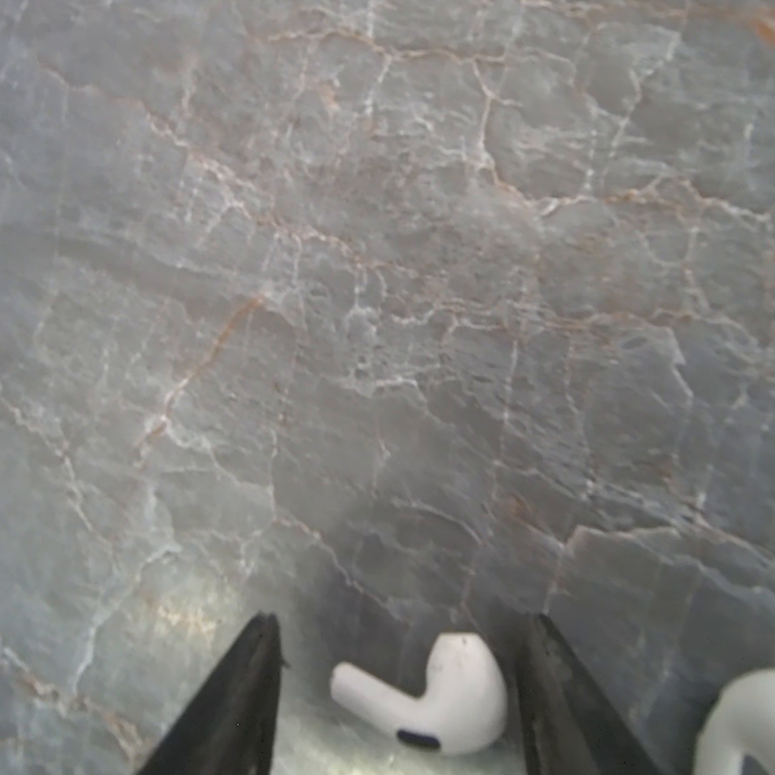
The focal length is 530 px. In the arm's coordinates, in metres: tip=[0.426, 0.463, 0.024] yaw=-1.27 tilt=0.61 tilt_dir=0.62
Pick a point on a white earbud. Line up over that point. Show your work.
White earbud: at (454, 720)
Where the gripper would land: (401, 625)
Offset right in the picture ≈ 0.011 m
Offset up in the picture ≈ -0.012 m
Picture right, in the arm's axes = (cos(yaw), sin(yaw)) = (cos(-1.27), sin(-1.27)) = (0.296, -0.955)
Picture up, in the arm's axes = (-sin(yaw), cos(yaw)) = (0.955, 0.296)
Move = offset right * picture right + offset up * picture up = 0.011 * (0.296, -0.955) + (-0.012) * (0.955, 0.296) = (-0.008, -0.014) m
Goal = tip + move = (0.426, 0.463) + (-0.008, -0.014) = (0.418, 0.449) m
Length of the move = sqrt((-0.008)^2 + (-0.014)^2) = 0.016 m
Lined up before the move (within 0.02 m)? 0.016 < 0.02, so yes
